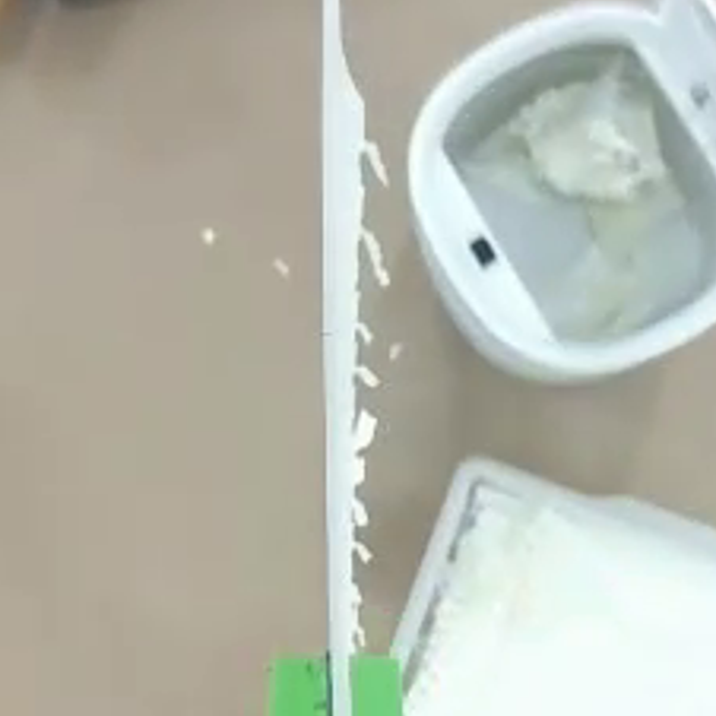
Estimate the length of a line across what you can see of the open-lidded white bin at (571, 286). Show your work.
Physical size ≈ 13.4 cm
Edges: (500, 36), (705, 330)
Apparent size = √((705 − 500)² + (330 − 36)²) = 358 px
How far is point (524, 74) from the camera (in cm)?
43.6
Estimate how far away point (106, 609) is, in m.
0.555
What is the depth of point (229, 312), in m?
0.550
